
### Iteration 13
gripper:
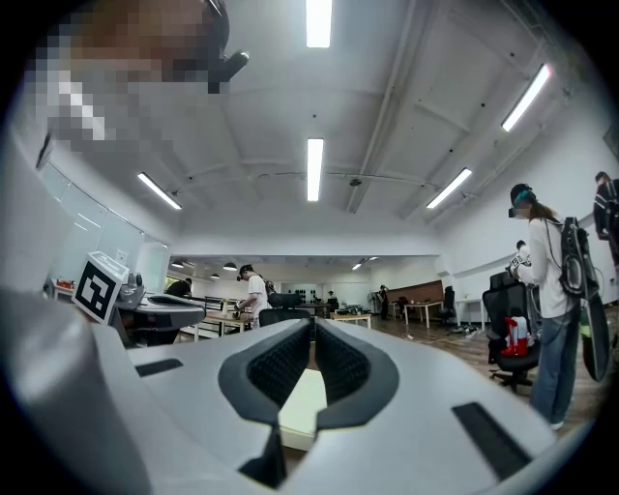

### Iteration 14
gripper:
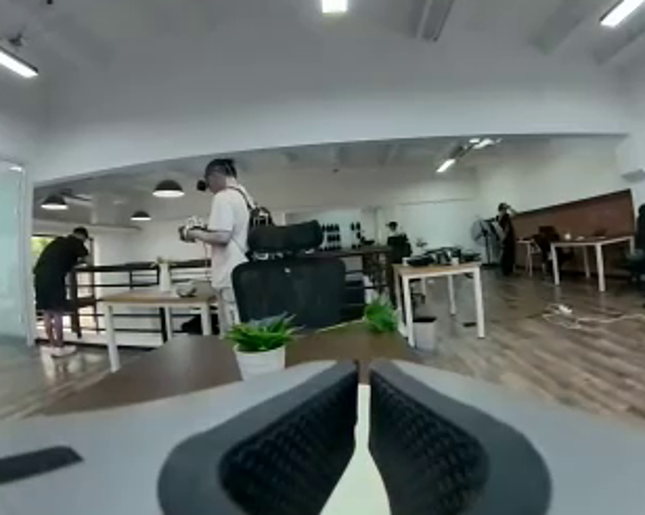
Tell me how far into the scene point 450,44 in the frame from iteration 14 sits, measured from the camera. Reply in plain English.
Point 450,44 in the frame from iteration 14 sits 9.7 feet from the camera.

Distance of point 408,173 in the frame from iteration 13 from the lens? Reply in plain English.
Relative to the camera, point 408,173 in the frame from iteration 13 sits at a depth of 8.5 feet.

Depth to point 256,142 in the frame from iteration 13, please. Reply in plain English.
The camera is separated from point 256,142 in the frame from iteration 13 by 7.5 feet.

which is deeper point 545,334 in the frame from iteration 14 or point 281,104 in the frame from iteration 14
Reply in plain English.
Looking at point 545,334 in the frame from iteration 14 and point 281,104 in the frame from iteration 14, the one further back is point 281,104 in the frame from iteration 14.

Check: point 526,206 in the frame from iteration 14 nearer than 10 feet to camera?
no

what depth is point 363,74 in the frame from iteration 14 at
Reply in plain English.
Looking through the camera, point 363,74 in the frame from iteration 14 is about 10.1 feet away.

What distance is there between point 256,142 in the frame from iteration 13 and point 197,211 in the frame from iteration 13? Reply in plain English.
The distance from point 256,142 in the frame from iteration 13 to point 197,211 in the frame from iteration 13 is 10.3 feet.

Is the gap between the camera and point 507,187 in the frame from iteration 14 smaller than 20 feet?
yes

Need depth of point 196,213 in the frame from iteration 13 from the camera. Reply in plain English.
As far as I can tell, point 196,213 in the frame from iteration 13 is 12.6 feet from the camera.

